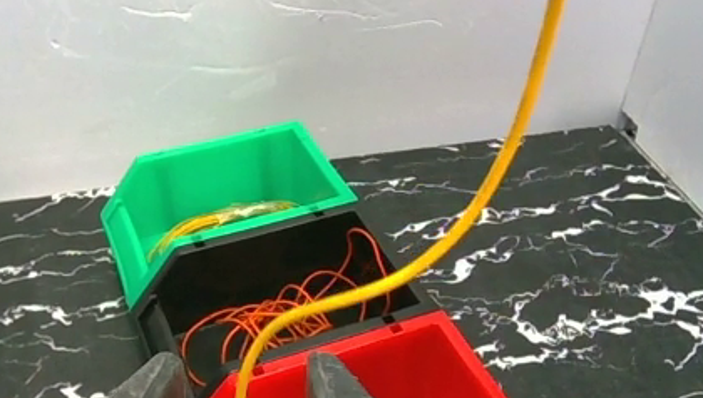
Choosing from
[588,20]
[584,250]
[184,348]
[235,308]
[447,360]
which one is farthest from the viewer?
[588,20]

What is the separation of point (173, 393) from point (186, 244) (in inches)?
14.43

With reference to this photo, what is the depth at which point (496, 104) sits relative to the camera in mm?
780

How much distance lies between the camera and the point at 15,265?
0.586 meters

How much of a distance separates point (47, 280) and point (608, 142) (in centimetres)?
55.6

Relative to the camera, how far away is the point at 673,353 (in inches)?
21.41

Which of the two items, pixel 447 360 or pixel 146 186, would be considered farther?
pixel 146 186

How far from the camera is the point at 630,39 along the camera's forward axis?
2.571ft

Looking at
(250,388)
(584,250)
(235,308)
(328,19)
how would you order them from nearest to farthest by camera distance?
(250,388) < (235,308) < (584,250) < (328,19)

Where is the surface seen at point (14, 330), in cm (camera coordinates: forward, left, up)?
(52.7, 25.9, -10.0)

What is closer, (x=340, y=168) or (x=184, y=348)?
(x=184, y=348)

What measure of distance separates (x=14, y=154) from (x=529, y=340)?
50.2 centimetres

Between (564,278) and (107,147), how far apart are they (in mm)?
440

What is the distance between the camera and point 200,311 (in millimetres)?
524

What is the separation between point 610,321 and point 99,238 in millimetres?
423

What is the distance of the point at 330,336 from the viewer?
43.8 centimetres

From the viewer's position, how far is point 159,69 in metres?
0.673

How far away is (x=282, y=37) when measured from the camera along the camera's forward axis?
0.684 m

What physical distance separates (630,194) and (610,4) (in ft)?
0.629

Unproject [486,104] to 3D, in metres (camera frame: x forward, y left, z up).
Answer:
(0.777, -0.135, 0.094)

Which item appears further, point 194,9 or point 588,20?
point 588,20

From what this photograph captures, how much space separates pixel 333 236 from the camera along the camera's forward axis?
538mm

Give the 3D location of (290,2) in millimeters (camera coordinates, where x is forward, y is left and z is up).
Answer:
(668, 57, 174)
